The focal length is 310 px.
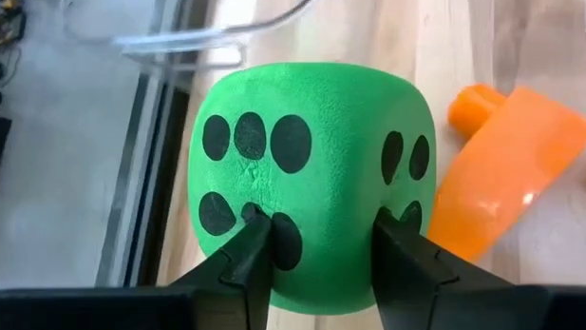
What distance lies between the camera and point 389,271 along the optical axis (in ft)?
0.26

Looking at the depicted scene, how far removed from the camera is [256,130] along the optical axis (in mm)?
95

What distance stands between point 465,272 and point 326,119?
49 mm

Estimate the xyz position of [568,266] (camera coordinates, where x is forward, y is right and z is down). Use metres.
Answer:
(0.141, 0.128, 0.047)

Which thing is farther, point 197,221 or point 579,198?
point 579,198

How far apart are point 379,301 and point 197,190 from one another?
2.82 inches

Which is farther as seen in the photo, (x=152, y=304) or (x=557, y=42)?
(x=557, y=42)

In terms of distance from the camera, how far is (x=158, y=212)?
232 millimetres

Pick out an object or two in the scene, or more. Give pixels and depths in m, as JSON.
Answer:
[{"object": "orange brick", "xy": [513, 170], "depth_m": 0.132}]

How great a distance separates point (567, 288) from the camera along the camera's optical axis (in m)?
0.04

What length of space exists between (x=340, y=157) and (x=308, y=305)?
1.75 inches

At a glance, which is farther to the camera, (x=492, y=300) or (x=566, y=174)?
(x=566, y=174)

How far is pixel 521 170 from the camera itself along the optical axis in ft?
0.43

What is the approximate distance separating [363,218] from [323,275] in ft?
0.06

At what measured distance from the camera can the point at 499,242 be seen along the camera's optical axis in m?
0.15

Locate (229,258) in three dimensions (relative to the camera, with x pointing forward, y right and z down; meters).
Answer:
(0.070, -0.014, 0.021)

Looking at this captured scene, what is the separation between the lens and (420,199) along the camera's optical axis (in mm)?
110

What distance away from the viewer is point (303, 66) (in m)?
0.09
